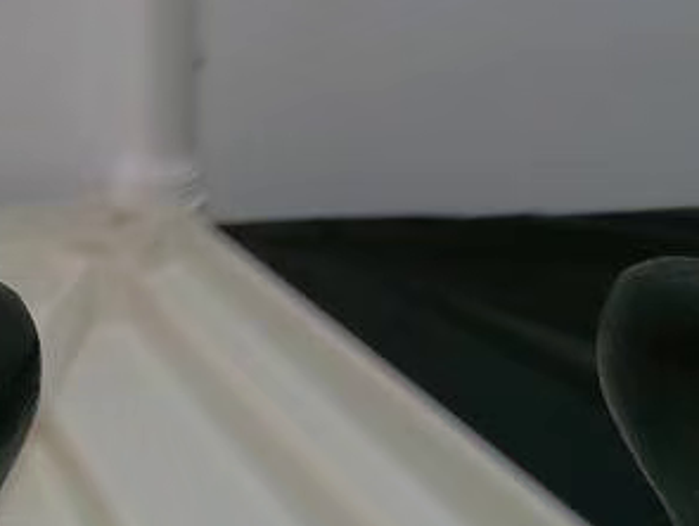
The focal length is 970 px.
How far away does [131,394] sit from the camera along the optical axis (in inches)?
15.64

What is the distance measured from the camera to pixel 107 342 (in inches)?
17.12

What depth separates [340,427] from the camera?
1.221 ft

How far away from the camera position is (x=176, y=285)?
477 millimetres

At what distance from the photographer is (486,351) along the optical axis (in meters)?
0.455

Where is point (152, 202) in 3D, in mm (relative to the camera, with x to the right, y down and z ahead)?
(-111, -34, 528)

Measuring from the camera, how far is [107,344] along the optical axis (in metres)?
0.433

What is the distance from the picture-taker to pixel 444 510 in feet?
1.085

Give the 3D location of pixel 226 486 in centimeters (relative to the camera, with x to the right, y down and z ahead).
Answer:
(-4.5, 8.2, 34.6)

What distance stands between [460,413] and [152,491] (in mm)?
131

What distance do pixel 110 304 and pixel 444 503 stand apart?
0.207m

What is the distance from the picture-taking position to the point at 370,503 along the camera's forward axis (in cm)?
33.7

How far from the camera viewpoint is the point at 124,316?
45.9 centimetres

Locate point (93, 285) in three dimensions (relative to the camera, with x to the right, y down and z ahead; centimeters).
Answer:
(-12.6, 1.2, 46.0)
